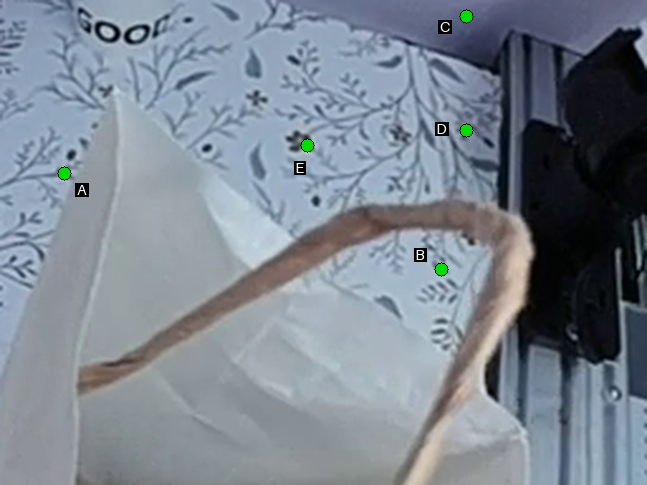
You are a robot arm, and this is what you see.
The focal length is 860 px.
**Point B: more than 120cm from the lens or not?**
No.

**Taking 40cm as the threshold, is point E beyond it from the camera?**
Yes.

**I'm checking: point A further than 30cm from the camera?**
Yes.

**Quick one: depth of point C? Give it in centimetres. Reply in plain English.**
Maybe 72.2cm.

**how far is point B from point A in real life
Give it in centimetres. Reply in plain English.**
It's about 24.0cm.

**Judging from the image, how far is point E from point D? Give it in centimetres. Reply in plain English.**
Looks like 12.8cm.

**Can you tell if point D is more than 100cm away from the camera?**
No.

